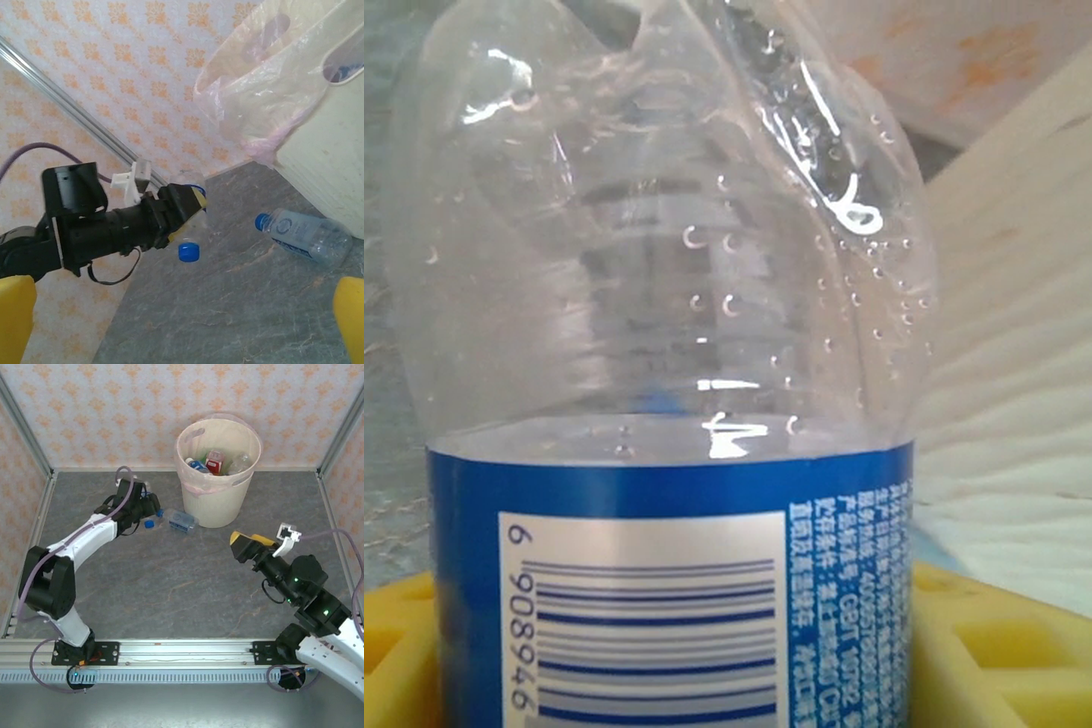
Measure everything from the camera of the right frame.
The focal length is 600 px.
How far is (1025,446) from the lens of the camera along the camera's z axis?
0.197 m

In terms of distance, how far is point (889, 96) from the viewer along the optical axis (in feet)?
1.335

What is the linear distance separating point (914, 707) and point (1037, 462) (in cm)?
15.0

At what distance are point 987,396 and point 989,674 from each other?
0.156m

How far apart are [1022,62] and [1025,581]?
0.334m

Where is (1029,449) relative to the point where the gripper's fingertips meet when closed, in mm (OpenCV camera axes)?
(102, -8, 103)

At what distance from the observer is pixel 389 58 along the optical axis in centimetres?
25.2

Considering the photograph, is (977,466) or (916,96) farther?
(916,96)

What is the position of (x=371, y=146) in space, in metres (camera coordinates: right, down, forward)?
(-0.149, -0.091, 0.237)

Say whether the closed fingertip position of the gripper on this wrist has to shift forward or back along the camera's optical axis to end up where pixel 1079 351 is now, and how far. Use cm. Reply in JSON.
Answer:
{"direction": "forward", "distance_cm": 8.0}

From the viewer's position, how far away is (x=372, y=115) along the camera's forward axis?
9.48 inches

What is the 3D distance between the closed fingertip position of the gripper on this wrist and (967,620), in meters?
0.040

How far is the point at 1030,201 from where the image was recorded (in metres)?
0.193

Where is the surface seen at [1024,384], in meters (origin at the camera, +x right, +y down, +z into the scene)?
(0.092, 0.006, 0.192)

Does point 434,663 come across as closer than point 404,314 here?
Yes

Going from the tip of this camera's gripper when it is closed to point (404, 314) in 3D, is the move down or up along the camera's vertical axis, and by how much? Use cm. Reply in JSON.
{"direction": "up", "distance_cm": 5.4}

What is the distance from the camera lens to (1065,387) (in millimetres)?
180

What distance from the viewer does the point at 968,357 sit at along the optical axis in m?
0.210

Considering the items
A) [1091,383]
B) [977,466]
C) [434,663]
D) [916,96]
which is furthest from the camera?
[916,96]

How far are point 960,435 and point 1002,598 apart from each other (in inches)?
5.93

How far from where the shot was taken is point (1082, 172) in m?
0.176

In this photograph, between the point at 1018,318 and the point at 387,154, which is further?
the point at 387,154

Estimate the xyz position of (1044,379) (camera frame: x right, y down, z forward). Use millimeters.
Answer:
(94, 5, 185)

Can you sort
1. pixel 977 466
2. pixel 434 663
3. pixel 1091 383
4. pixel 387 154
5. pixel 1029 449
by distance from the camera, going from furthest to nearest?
1. pixel 387 154
2. pixel 977 466
3. pixel 1029 449
4. pixel 1091 383
5. pixel 434 663

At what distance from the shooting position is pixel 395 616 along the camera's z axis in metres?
0.070

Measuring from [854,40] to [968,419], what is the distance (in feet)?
0.925
